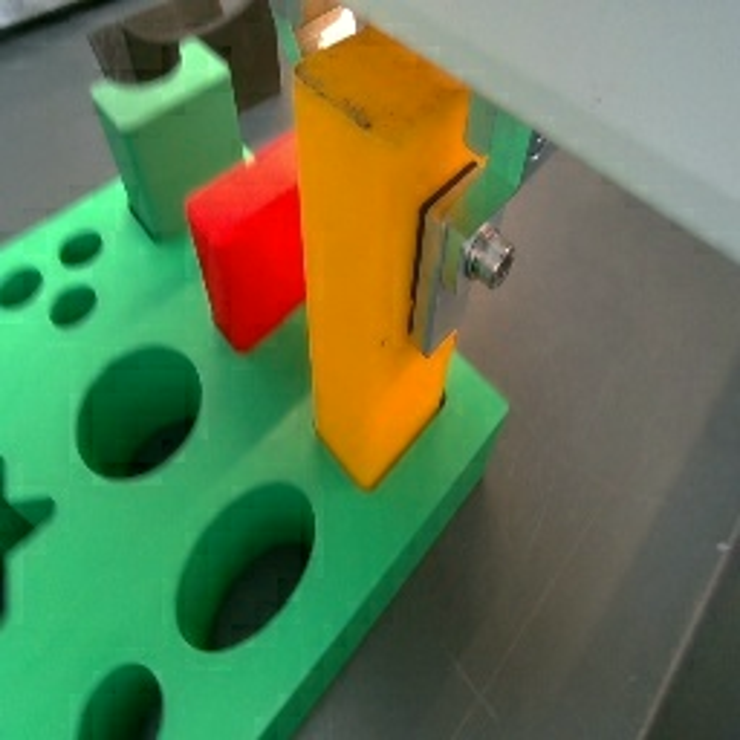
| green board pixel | (119, 550) |
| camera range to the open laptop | no open laptop in view |
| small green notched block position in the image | (160, 122) |
